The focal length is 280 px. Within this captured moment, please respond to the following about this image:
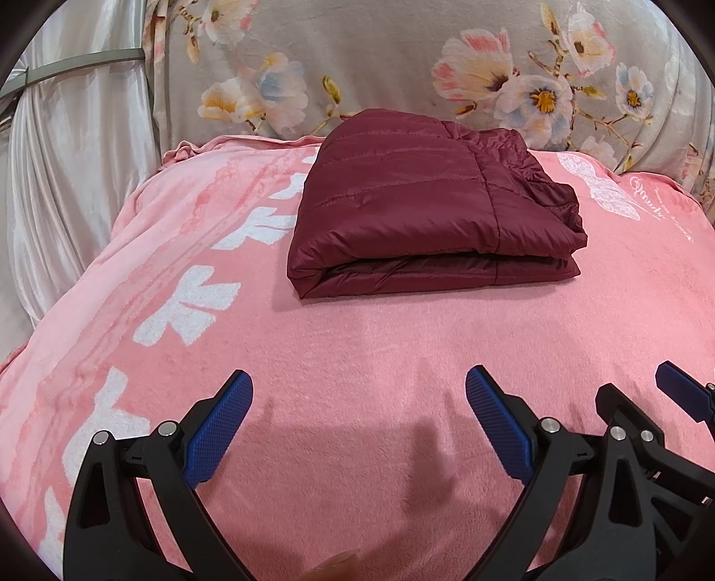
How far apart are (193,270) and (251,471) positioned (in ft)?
0.771

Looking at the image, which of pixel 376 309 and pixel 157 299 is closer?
pixel 376 309

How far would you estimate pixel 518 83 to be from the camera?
373mm

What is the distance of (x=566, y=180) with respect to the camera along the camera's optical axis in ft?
1.279

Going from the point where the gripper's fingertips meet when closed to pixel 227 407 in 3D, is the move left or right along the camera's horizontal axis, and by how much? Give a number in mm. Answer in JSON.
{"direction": "left", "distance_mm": 47}

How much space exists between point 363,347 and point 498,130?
0.295 m

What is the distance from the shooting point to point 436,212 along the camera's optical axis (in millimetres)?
172

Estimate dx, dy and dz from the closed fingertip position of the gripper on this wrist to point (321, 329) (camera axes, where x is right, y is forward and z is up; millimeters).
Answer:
(-24, 58, 8)

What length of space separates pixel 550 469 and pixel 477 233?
0.151 meters

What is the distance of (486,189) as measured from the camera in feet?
0.600

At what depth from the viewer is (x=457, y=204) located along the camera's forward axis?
17.4 cm

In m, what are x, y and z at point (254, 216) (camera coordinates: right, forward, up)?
(-0.143, 0.358, 0.103)

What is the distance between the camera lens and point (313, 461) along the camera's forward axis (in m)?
0.116

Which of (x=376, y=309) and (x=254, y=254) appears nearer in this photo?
(x=376, y=309)

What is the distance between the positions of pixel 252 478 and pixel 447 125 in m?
0.382

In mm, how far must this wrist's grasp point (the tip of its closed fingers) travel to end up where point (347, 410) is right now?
31

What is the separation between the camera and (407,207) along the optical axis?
17.7cm

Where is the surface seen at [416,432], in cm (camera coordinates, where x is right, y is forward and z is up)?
(3.0, 12.4, -7.2)

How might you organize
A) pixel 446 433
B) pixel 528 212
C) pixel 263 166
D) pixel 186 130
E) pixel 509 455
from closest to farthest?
pixel 509 455 → pixel 446 433 → pixel 528 212 → pixel 263 166 → pixel 186 130

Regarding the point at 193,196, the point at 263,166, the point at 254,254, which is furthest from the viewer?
the point at 263,166

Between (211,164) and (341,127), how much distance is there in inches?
11.84

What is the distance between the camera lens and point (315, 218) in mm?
192

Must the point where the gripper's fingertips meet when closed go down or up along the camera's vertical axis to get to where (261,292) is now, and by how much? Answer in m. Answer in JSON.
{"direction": "up", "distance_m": 0.032}

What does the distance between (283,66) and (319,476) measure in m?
0.664

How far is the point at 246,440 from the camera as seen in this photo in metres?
0.125

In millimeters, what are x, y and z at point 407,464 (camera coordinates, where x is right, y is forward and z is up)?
(24, 111, -83)

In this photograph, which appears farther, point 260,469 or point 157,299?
point 157,299
